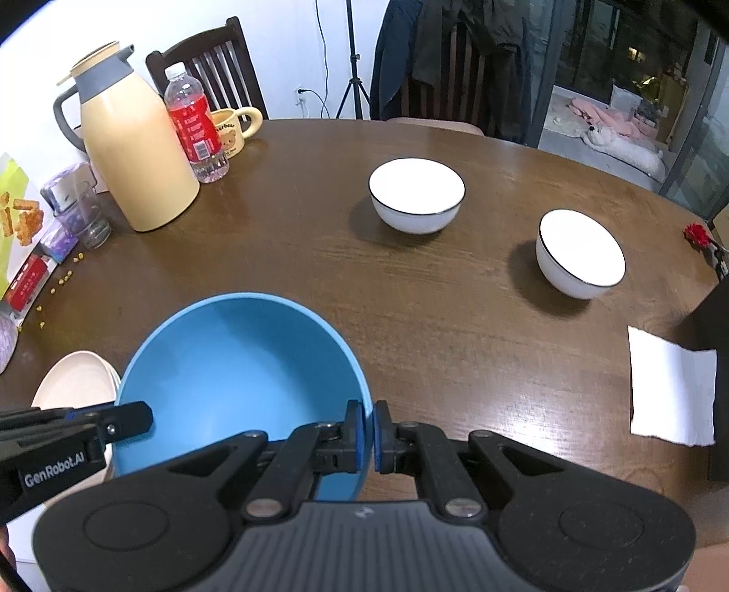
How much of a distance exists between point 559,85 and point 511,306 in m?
3.718

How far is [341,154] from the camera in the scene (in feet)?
1.705

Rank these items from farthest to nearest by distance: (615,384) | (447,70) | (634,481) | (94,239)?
(447,70) → (94,239) → (615,384) → (634,481)

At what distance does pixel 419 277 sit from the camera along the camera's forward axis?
37.9 cm

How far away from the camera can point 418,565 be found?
0.139 feet

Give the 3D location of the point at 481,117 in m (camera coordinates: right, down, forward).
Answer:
(0.434, -0.790, 1.028)

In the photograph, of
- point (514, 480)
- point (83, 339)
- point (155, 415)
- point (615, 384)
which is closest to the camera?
point (514, 480)

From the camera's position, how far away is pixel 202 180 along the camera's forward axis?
19.78 inches

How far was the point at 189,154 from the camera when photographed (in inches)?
17.73

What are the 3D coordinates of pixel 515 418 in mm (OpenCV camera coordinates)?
(143, 85, 293)

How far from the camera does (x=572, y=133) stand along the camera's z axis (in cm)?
197.1

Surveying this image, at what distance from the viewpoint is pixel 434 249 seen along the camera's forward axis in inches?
15.67

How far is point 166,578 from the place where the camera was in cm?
3.3

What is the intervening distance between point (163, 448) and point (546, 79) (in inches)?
83.41

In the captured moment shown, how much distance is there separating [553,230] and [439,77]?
0.965 meters

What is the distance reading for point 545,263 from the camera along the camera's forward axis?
334 millimetres

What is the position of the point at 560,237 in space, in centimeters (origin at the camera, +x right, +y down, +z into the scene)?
(22.4, -10.6, 33.3)

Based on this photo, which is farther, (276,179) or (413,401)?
(276,179)

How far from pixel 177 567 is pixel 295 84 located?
1.772m

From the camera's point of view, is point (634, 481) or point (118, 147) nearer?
point (634, 481)

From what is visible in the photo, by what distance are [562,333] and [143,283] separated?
545mm

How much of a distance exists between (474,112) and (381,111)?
13.67 inches

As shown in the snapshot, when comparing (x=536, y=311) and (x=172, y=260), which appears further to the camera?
(x=172, y=260)
